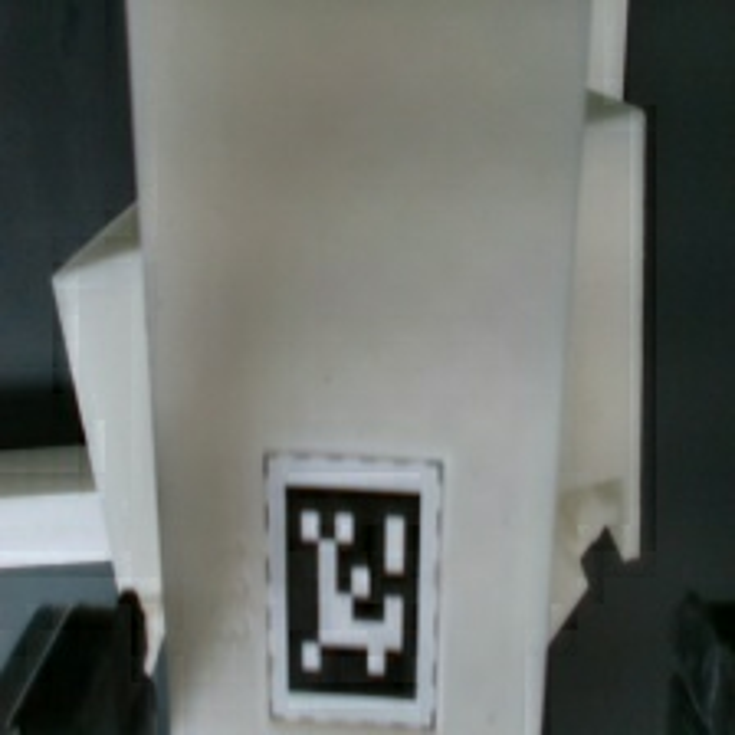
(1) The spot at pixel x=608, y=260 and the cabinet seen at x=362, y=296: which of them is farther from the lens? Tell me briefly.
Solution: The spot at pixel x=608, y=260 is farther.
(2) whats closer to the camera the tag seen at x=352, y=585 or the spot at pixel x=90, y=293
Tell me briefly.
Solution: The closer one is the tag seen at x=352, y=585.
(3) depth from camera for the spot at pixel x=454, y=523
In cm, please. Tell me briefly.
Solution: That's 8 cm.
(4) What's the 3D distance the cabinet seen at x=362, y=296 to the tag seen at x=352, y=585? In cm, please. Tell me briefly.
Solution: The distance is about 3 cm.
